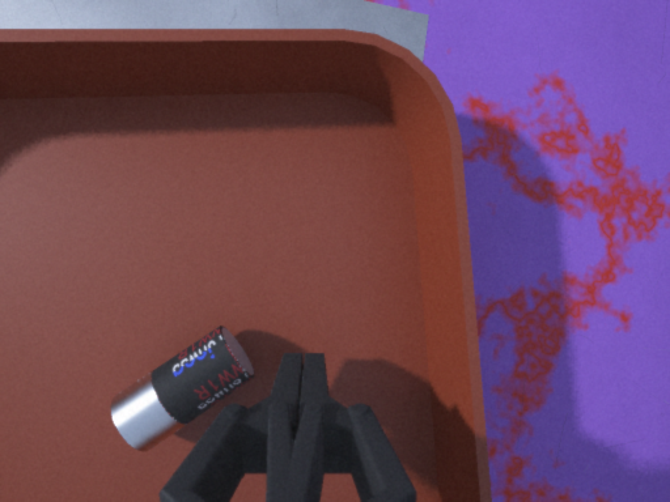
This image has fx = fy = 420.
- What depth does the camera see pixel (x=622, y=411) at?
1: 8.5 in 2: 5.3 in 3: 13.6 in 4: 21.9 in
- 1
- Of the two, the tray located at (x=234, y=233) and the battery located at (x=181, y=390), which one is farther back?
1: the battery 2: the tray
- 2
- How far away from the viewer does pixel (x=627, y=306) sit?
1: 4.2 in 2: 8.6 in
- 2
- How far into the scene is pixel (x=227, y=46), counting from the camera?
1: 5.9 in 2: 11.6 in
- 1
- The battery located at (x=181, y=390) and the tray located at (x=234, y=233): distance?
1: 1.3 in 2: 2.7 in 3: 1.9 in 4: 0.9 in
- 2
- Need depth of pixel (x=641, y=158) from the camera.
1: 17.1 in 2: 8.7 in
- 2
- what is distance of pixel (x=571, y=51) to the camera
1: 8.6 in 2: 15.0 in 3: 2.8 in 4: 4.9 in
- 1
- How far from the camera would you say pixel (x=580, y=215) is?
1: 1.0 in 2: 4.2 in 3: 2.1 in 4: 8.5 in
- 4
